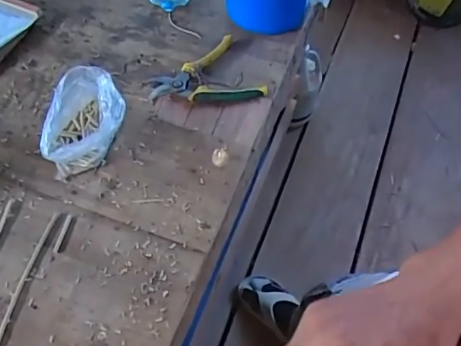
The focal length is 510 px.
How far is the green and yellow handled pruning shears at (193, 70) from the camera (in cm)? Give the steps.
Opposite edges: (151, 91), (269, 91)
Physical span parallel to the image plane ≈ 18.4 cm
Span in pixels = 269 - 151 = 118 px
Depth = focal length × physical span / span in pixels = 510 × 18.4 / 118 = 79.5 cm
